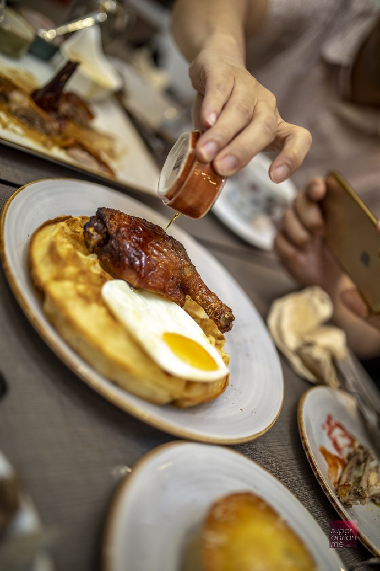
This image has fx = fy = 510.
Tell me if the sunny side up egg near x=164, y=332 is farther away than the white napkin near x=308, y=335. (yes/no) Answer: No.
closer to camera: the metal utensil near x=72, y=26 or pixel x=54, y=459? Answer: That's pixel x=54, y=459.
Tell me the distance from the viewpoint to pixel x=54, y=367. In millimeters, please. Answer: I'd estimate 319 millimeters.
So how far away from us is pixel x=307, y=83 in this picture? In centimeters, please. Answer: About 75.5 centimeters from the camera.
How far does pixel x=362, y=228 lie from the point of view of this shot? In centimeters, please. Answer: Close to 47.7 centimeters.
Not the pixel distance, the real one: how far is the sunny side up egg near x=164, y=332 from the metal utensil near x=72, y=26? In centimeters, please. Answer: Around 48.6 centimeters.
